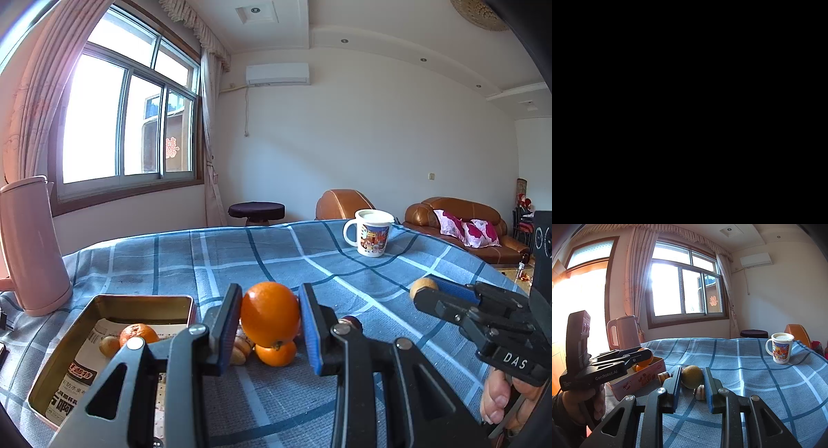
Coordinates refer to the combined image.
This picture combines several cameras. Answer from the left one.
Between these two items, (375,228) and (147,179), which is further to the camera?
(147,179)

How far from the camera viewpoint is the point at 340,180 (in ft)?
7.798

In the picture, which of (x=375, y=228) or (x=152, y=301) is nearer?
(x=152, y=301)

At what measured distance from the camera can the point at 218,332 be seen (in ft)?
0.248

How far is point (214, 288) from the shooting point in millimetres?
321

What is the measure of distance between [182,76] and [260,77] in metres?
0.939

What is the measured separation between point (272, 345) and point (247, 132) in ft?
8.713

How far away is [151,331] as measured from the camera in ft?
0.599

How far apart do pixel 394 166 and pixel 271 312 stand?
276.1cm

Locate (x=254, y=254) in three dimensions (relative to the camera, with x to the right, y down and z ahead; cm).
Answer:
(-3.1, 3.9, 43.4)

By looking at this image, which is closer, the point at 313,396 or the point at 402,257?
the point at 313,396

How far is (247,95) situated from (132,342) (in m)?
2.840

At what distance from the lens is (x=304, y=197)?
8.217 feet

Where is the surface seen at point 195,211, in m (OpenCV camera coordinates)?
(-0.814, -0.268, 2.201)

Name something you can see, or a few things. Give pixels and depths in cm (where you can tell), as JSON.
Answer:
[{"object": "printed paper", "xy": [74, 382]}, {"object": "small yellow-brown round fruit", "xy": [422, 284], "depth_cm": 12.5}, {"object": "big orange", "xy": [270, 314], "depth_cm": 10.3}, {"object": "blue checked tablecloth", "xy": [241, 262], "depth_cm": 40.9}, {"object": "open metal tin", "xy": [62, 362]}, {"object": "bumpy tangerine", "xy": [138, 333]}]

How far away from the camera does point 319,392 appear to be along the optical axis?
0.151 m

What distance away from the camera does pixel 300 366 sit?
0.603 ft

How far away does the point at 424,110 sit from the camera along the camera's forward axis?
1.881m
